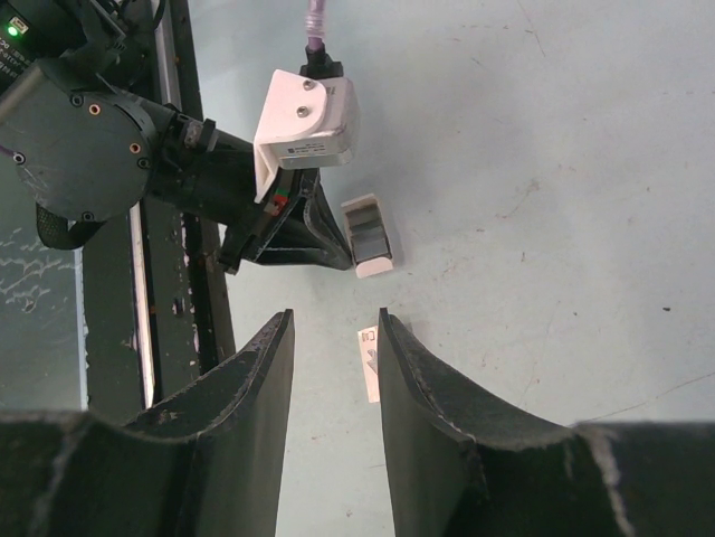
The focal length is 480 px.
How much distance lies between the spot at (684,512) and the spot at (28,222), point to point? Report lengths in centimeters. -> It's about 61.2 centimeters.
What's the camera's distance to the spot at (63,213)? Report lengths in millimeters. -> That's 224 millimeters.
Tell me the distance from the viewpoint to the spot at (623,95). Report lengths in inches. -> Close to 14.6 inches.
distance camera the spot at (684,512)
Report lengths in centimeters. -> 3.1 centimeters or so.
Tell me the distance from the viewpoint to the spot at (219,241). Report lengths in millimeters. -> 443 millimeters from the camera.
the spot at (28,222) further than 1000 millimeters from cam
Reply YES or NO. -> NO
